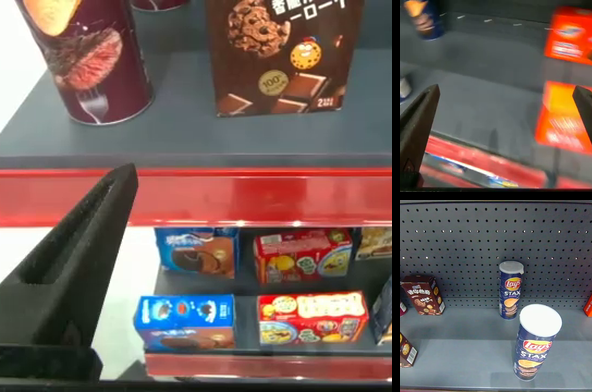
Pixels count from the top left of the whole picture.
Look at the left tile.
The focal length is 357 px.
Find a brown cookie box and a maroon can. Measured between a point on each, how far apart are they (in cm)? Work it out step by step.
Brown cookie box: pixel (284, 49), depth ≈ 20.9 cm
Maroon can: pixel (92, 55), depth ≈ 20.9 cm
Offset in the image plane ≈ 11.3 cm
Depth offset = 20.9 − 20.9 = 0.0 cm
Straight-line distance = √(offset in the image plane² + depth offset²) = √(11.3² + 0.0²) = 11.3 cm
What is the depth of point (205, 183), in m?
0.221
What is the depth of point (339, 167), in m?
0.216
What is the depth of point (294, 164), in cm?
21.8
